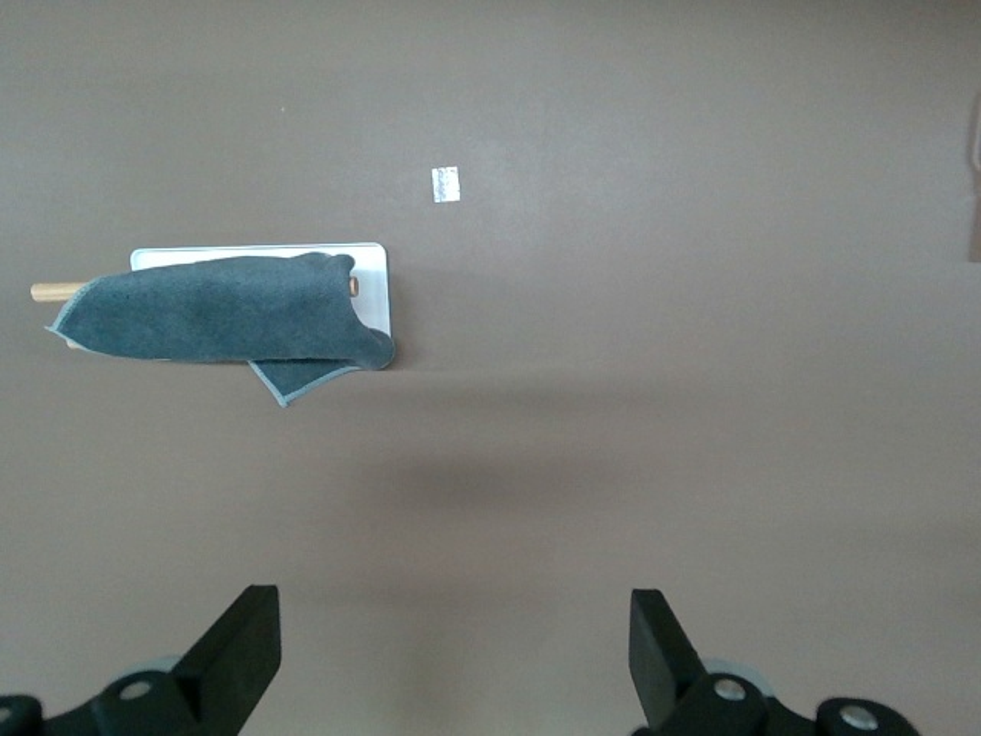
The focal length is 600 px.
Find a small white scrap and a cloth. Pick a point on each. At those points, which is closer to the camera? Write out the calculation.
Small white scrap: at (445, 177), depth: about 54.4 cm
Cloth: at (281, 315), depth: about 43.8 cm
Compare the depths: 43.8 < 54.4
Closer to the camera: cloth
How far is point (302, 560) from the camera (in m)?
0.617
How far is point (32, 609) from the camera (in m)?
0.628
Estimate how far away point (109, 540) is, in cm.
61.3
